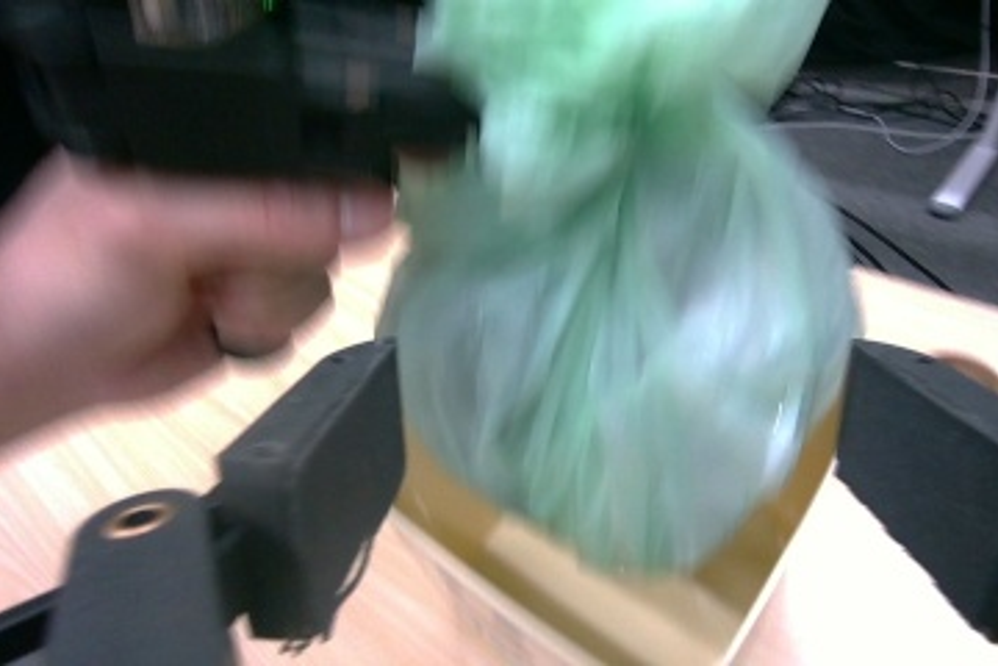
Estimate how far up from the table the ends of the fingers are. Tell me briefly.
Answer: The drop is 23.8 centimeters.
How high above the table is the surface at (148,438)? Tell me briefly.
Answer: Its height is 0.0 centimeters.
